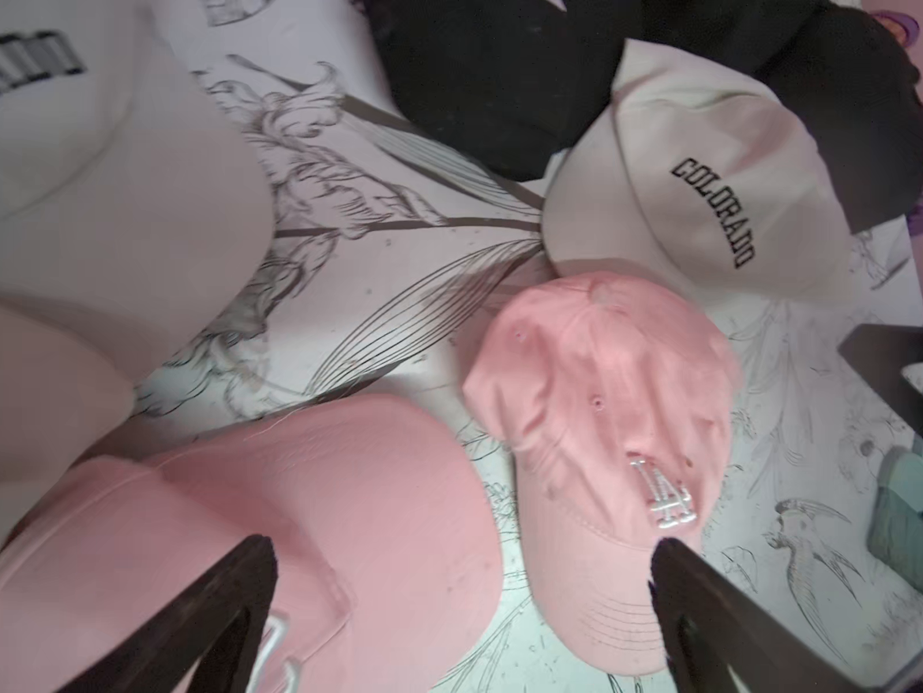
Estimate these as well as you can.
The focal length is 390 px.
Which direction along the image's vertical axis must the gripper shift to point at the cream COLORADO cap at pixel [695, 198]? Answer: Per the wrist feed, pointing the jaws at the cream COLORADO cap at pixel [695, 198] needs a move up.
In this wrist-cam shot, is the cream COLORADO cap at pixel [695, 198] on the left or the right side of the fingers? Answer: In the photo, the cream COLORADO cap at pixel [695, 198] is found to the right of the gripper.
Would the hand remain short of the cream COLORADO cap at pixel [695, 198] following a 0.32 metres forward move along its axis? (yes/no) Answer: no
